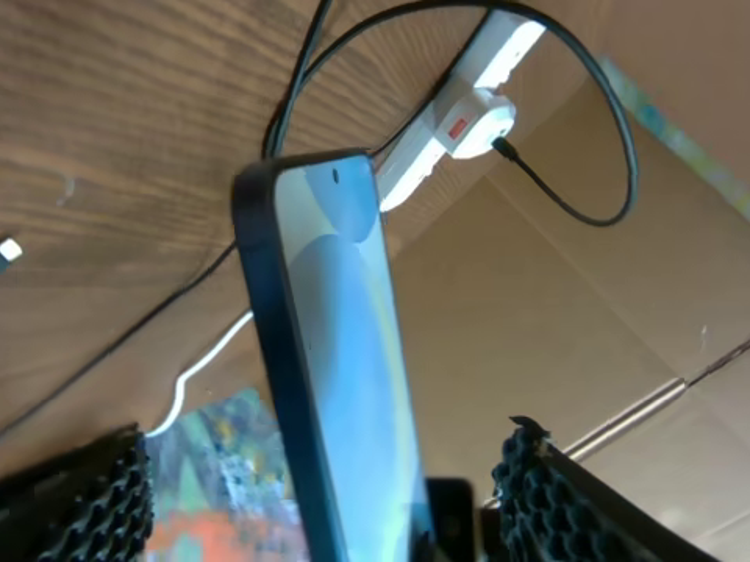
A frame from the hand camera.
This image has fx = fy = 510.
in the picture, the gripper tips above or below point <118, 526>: above
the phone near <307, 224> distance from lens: 9.2 centimetres
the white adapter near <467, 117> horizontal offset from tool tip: right by 12.0 centimetres
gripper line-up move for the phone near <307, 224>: right by 0.0 centimetres, up by 4.1 centimetres
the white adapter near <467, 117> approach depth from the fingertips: 33.3 centimetres
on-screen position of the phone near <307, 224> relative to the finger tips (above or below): above
